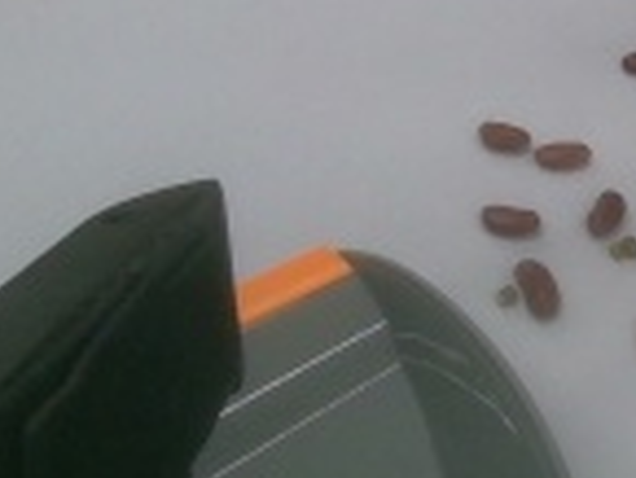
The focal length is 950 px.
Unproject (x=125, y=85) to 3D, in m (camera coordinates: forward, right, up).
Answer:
(0.292, -0.053, 0.045)

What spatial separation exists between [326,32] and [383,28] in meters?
0.018

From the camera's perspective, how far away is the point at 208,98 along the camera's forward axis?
11.21 inches

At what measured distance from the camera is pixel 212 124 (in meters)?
0.277

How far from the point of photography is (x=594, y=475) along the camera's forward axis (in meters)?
0.193

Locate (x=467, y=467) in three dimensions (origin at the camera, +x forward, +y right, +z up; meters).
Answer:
(0.187, 0.029, -0.044)

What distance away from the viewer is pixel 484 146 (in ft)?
0.856

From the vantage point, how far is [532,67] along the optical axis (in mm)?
283

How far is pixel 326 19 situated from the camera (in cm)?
30.6

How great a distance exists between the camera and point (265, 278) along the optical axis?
0.235 meters

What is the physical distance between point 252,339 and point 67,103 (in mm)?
107

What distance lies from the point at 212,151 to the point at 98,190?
0.098ft

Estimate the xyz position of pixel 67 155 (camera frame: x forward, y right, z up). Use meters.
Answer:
(0.273, -0.064, 0.023)

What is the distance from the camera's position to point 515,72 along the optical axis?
0.282 metres

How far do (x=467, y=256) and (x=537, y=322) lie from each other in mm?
26

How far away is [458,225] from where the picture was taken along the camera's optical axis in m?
0.243

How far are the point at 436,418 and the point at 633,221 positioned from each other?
0.262 feet
